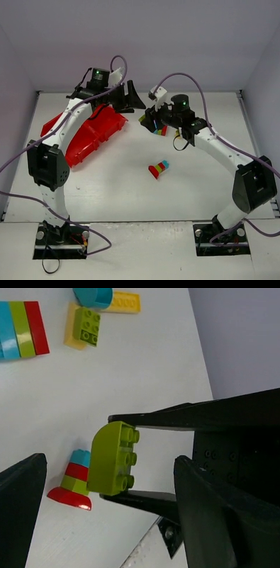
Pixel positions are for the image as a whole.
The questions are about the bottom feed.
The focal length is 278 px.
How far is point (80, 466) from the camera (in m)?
0.401
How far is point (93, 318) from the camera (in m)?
0.385
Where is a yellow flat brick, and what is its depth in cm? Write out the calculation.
Pixel: (125, 302)
Edges: (120, 291), (120, 313)
Size in pixels = 313 − 291 = 22 px
Actual size ≈ 3.5 cm
Depth = focal length × actual size / size in pixels = 278 × 3.5 / 22 = 44.2 cm
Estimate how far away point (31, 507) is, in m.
0.126
